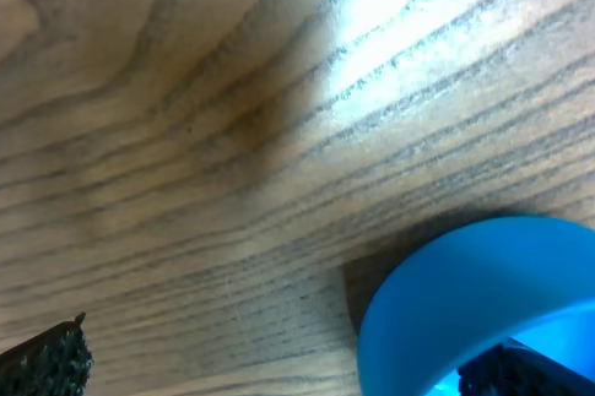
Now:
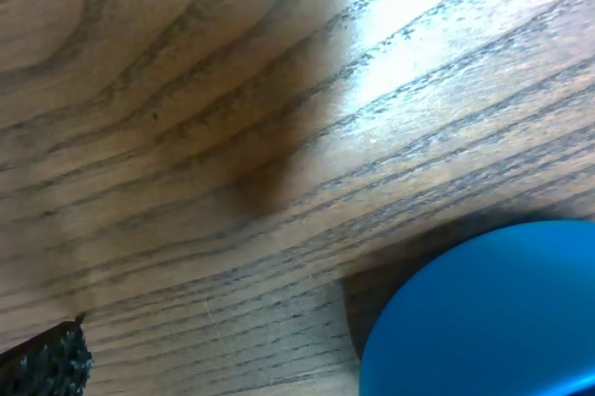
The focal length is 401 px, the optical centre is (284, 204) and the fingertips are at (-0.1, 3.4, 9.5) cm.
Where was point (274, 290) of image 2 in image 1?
[285, 274]
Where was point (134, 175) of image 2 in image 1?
[170, 178]
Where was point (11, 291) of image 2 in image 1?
[65, 274]
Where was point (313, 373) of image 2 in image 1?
[317, 348]
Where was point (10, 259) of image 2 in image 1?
[65, 247]
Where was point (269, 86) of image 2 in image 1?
[283, 105]
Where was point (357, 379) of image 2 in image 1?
[355, 354]
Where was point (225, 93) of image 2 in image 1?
[247, 111]
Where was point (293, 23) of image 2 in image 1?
[303, 56]
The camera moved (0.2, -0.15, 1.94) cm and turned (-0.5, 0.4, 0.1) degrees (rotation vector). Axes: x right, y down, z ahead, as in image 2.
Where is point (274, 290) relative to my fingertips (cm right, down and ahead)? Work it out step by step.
Match in image 1: (285, 274)
Lens distortion: small, but the parallax is too slight for a reliable depth
Depth ≈ 10.3 cm
Right of the camera = (x - centre x) * depth / focal length = (274 - 284) * 10.3 / 401 = -0.3 cm
Down from the camera = (y - centre y) * depth / focal length = (290 - 204) * 10.3 / 401 = 2.2 cm
Offset = (right, down, depth) - fingertips = (-0.3, 2.2, 10.3) - (-0.1, 3.4, 9.5) = (-0.2, -1.2, 0.8) cm
Would closing now pinch that exact spot? maybe
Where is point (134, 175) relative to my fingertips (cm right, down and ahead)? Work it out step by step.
Match in image 1: (170, 178)
Lens distortion: small
Corrected for the turn = (170, 178) rotated by (0.5, -0.4, -0.1) degrees = (167, 175)
Parallax in x = 167 - 134 = 33 px
Pixels from centre = 167 - 284 = -117 px
Depth = (focal length * move right - pixels from centre * move ahead) / parallax = (401 * 0.2 - (-117) * 1.94) / 33 = (80.2 - (-226.98)) / 33 = 307.18 / 33 = 9.3 cm
Right of the camera = (x - centre x) * depth / focal length = (134 - 284) * 9.3 / 401 = -3.5 cm
Down from the camera = (y - centre y) * depth / focal length = (175 - 204) * 9.3 / 401 = -0.7 cm
Offset = (right, down, depth) - fingertips = (-3.5, -0.7, 9.3) - (-0.1, 3.4, 9.5) = (-3.4, -4.1, -0.2) cm
Would closing now pinch that exact spot? no
